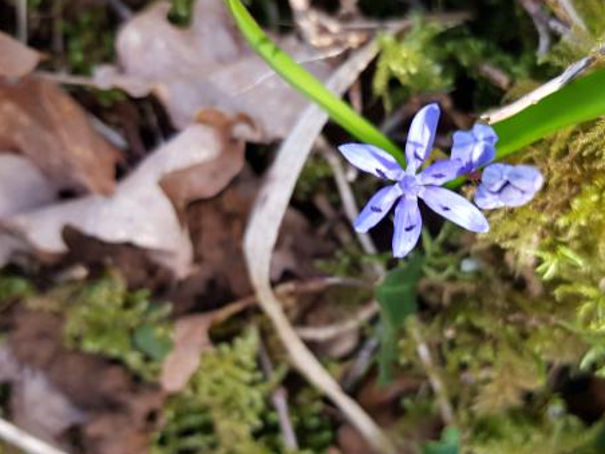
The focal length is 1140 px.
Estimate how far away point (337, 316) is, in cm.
27.5
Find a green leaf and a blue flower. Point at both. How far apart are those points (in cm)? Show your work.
Green leaf: at (590, 99), depth ≈ 19.2 cm
Blue flower: at (412, 185), depth ≈ 19.5 cm
Offset across the image ≈ 3.3 cm
Depth offset = 19.5 − 19.2 = 0.3 cm
Distance = √(offset across the image² + depth offset²) = √(3.3² + 0.3²) = 3.3 cm
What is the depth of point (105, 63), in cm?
27.5
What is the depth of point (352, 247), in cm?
27.4
